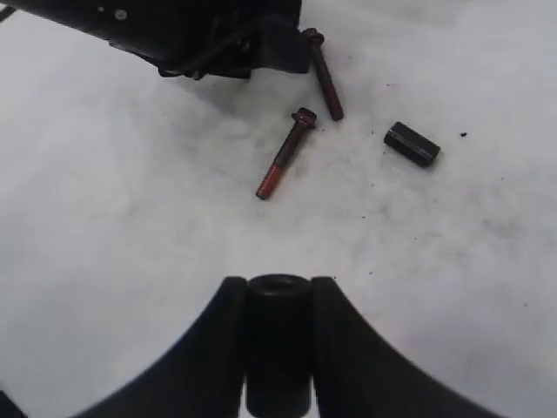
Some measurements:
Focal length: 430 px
- Can you estimate how wide the loose black sleeve at (412, 144) actually is?
A. 0.081 metres
B. 0.017 metres
C. 0.037 metres
D. 0.177 metres
- B
- Compute the real length of the loose black sleeve at (412, 144).
A. 0.079 metres
B. 0.036 metres
- B
- How far away from the viewer does the shorter bolt at (324, 75) sit?
A. 0.912 metres
B. 0.319 metres
C. 0.453 metres
D. 0.643 metres
- B
- Not the pixel distance, the real one: how far is the shorter bolt at (324, 75) from the longer bolt at (282, 152)?
A. 0.067 metres
B. 0.127 metres
- A
